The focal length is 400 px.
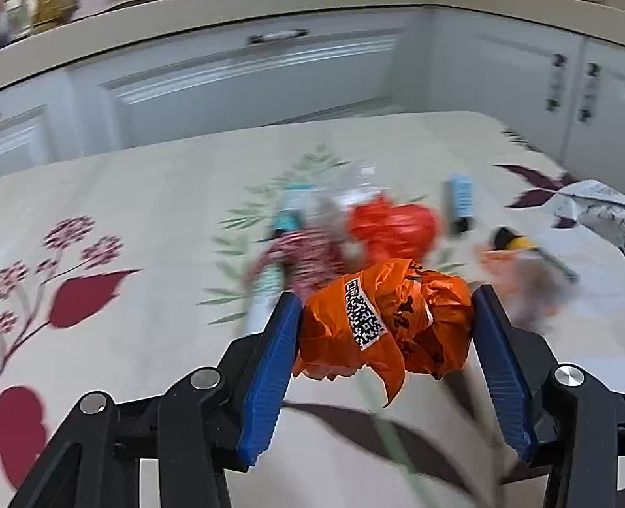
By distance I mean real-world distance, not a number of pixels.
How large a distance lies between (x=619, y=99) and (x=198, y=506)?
0.79 metres

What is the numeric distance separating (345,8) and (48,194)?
64.8cm

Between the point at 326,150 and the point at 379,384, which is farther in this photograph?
the point at 326,150

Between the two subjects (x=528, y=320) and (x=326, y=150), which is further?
(x=326, y=150)

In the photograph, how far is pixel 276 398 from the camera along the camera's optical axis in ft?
0.31

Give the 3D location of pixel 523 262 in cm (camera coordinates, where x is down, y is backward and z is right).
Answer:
(0.7, -21.5, 12.4)

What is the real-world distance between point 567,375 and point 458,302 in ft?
0.13

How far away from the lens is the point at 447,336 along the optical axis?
0.354 ft

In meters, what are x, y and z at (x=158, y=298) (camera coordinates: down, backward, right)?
(0.033, -0.271, -0.111)

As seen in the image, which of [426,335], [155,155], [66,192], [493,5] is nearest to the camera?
[426,335]

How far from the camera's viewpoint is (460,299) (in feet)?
0.35

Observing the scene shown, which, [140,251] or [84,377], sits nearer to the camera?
[84,377]

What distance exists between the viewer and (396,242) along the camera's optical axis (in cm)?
23.5

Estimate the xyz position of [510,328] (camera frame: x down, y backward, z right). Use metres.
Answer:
(0.020, -0.089, 0.047)

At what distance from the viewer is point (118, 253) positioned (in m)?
0.32

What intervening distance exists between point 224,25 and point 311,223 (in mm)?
519

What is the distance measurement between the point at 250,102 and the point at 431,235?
1.930 ft

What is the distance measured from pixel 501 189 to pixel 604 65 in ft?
1.51

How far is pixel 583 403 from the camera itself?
0.201 feet

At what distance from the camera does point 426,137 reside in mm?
441

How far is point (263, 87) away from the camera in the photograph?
2.391 feet

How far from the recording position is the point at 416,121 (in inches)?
19.04

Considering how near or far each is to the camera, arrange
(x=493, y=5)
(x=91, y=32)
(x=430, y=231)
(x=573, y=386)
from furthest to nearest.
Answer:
1. (x=493, y=5)
2. (x=91, y=32)
3. (x=430, y=231)
4. (x=573, y=386)
